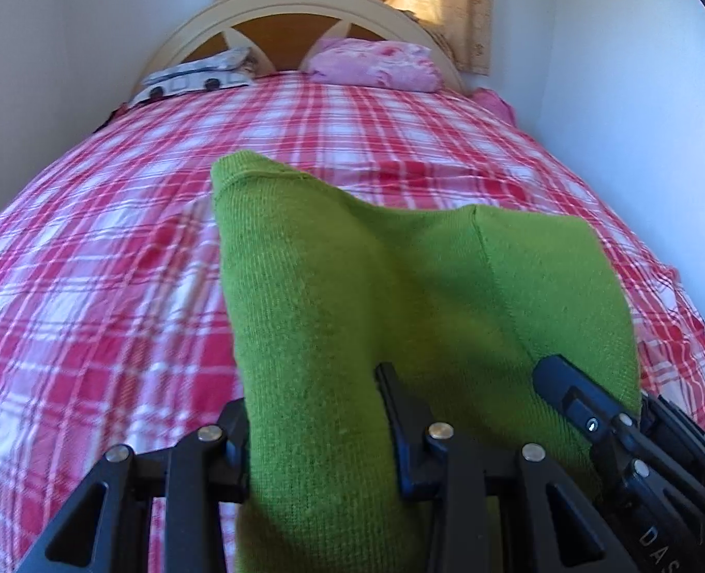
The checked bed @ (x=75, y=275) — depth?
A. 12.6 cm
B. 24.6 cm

B.

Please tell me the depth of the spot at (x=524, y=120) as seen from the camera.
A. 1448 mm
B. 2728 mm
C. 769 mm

A.

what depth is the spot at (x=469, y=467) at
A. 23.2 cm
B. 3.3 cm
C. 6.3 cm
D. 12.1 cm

C.

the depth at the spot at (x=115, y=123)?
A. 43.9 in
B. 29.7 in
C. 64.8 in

B.

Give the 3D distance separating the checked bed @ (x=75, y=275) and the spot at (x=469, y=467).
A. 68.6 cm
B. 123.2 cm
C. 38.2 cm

C.

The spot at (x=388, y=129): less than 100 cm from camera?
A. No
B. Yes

B.

